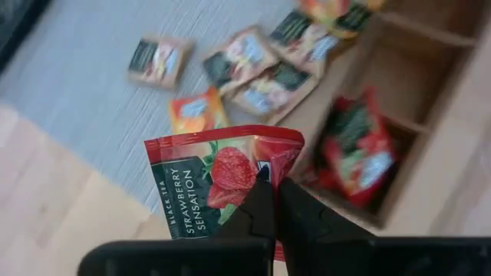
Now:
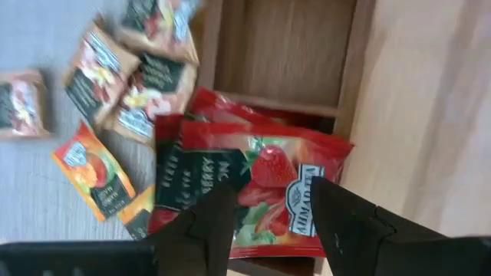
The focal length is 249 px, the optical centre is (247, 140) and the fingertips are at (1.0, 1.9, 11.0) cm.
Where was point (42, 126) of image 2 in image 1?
[173, 80]
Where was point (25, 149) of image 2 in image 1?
[143, 91]
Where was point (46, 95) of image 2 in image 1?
[185, 60]
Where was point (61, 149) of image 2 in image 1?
[180, 101]
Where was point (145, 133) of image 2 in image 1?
[261, 109]
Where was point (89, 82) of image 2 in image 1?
[227, 63]
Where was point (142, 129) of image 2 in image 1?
[259, 107]
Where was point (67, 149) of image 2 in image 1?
[186, 102]
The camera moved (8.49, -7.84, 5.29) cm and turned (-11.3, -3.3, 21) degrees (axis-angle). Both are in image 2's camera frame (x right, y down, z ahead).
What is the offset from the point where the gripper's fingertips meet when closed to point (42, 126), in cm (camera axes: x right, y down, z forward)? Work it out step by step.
Same point in image 1: (173, 80)
Lens distortion: small
With the camera's turn undone = (173, 80) rotated by (11.3, 3.3, -21) degrees = (158, 58)
Shift in x = 158 - 42 = 116 px
Pixels from centre = 158 - 247 = -89 px
Depth = (focal length * move right - pixels from centre * move ahead) / shift = (249 * 8.49 - (-89) * 5.29) / 116 = (2114.01 - (-470.81)) / 116 = 2584.82 / 116 = 22.3 cm
Right of the camera: about -18.6 cm
Down from the camera: about -1.3 cm
From the fingertips = (right, down, depth) - fingertips = (-18.6, -1.3, 22.3) - (1.0, 1.9, 11.0) = (-19.6, -3.2, 11.3) cm
Between the fingers? no
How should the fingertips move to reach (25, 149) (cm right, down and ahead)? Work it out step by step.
Same point in image 1: (143, 91)
Lens distortion: small
With the camera's turn undone = (143, 91) rotated by (11.3, 3.3, -21) degrees = (135, 80)
Shift in x = 135 - 25 = 110 px
Pixels from centre = 135 - 247 = -112 px
Depth = (focal length * move right - pixels from centre * move ahead) / shift = (249 * 8.49 - (-112) * 5.29) / 110 = (2114.01 - (-592.48)) / 110 = 2706.49 / 110 = 24.6 cm
Right of the camera: about -22.2 cm
Down from the camera: about 0.8 cm
From the fingertips = (right, down, depth) - fingertips = (-22.2, 0.8, 24.6) - (1.0, 1.9, 11.0) = (-23.2, -1.1, 13.6) cm
Between the fingers? no
